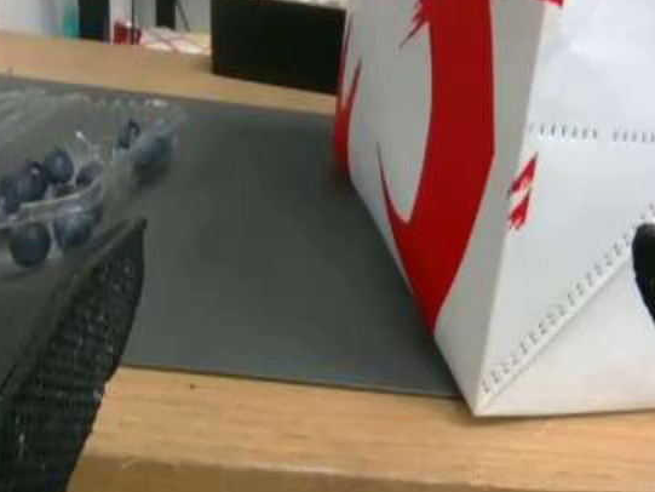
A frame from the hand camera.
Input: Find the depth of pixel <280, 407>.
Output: 25.1 centimeters
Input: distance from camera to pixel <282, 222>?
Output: 40.2 centimeters
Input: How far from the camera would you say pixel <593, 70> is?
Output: 21.3 centimeters
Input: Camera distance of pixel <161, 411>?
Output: 24.3 centimeters
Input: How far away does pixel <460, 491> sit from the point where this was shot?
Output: 22.6 centimeters
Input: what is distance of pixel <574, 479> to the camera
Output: 23.1 centimeters
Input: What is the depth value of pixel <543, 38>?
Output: 20.4 centimeters
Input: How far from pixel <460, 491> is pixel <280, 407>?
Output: 7.7 centimeters
